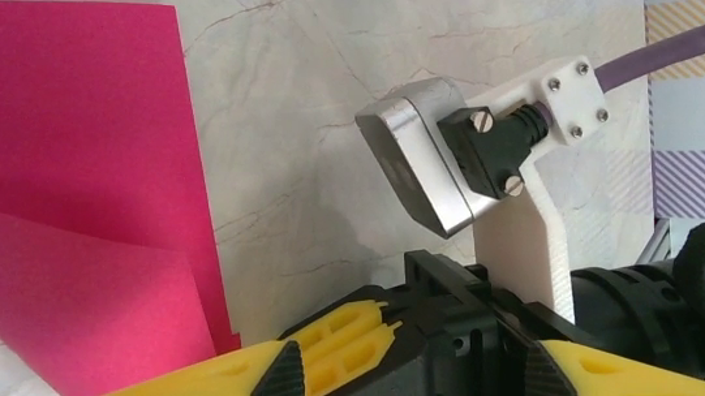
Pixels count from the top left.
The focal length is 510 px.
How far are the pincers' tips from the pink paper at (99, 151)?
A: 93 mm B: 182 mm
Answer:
A
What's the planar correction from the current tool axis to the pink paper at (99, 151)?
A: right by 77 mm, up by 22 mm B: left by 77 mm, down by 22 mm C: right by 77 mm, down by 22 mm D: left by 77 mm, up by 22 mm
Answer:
D
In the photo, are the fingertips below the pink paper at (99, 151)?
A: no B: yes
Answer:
B
